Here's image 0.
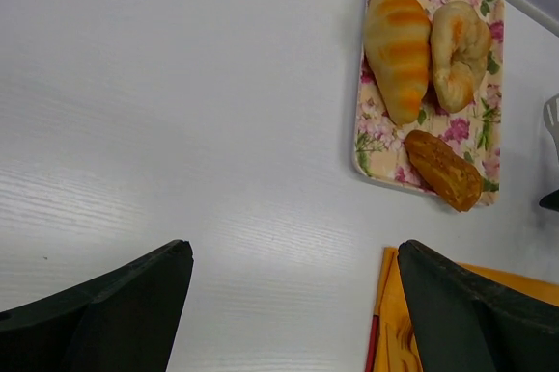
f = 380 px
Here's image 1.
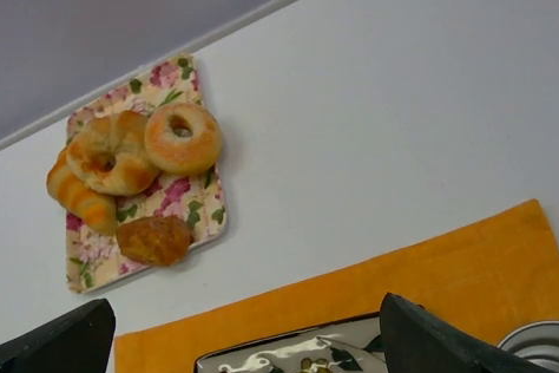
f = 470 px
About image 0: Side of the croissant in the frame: right.
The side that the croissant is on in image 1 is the left.
